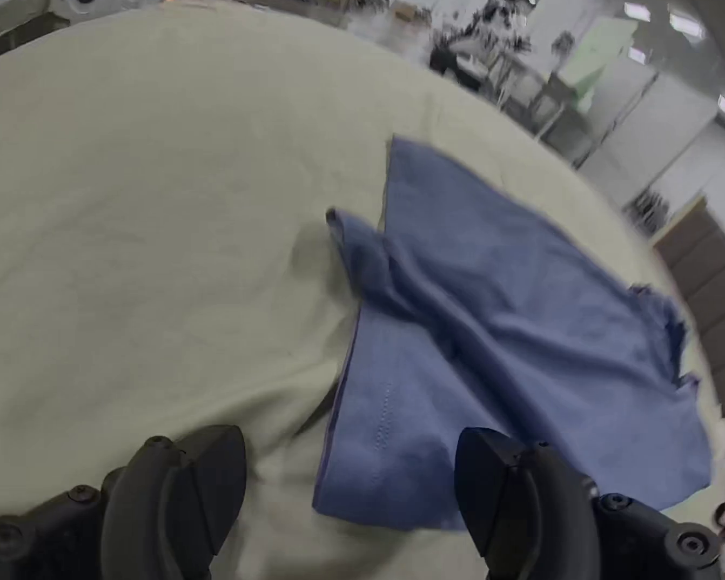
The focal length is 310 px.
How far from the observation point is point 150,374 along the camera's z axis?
91 mm

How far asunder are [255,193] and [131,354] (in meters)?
0.111

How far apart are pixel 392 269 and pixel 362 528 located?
0.404 ft

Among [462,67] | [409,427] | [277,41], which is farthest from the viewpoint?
[462,67]

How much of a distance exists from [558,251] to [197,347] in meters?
0.339

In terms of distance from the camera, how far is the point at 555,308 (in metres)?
0.228

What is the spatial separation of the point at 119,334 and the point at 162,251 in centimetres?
4.5

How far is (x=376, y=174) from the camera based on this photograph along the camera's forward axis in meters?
0.227

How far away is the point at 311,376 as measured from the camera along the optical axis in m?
0.116

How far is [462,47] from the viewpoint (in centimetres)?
279.9

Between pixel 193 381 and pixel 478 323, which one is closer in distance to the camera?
pixel 193 381

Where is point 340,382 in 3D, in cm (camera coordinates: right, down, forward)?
(-0.9, 3.7, 12.0)

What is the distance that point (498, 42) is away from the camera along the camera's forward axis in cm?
263.8

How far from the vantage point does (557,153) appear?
3.153m

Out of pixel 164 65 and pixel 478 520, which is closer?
pixel 478 520

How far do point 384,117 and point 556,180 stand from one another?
45.1 centimetres

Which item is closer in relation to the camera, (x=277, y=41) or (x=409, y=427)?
(x=409, y=427)

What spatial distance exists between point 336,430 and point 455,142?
14.72 inches

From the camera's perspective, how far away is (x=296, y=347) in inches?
4.80

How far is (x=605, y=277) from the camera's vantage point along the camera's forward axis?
0.325 m

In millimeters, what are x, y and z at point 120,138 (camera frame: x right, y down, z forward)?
(-162, -104, 148)

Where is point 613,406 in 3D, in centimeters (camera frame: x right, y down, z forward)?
(21.8, 9.9, 19.4)

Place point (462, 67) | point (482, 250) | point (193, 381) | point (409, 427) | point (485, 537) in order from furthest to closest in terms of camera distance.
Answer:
point (462, 67) > point (482, 250) > point (409, 427) > point (193, 381) > point (485, 537)
